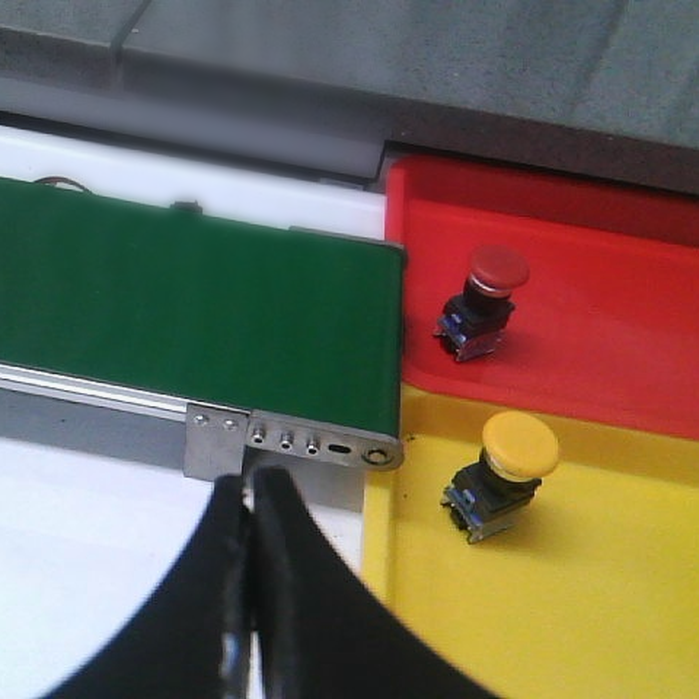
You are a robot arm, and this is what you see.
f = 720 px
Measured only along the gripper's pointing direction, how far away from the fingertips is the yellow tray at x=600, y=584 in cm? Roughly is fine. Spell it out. twenty-two centimetres
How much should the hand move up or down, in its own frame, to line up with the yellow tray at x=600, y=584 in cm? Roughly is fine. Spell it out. down by nineteen centimetres
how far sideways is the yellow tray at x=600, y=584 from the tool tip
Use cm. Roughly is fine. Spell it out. right by nineteen centimetres
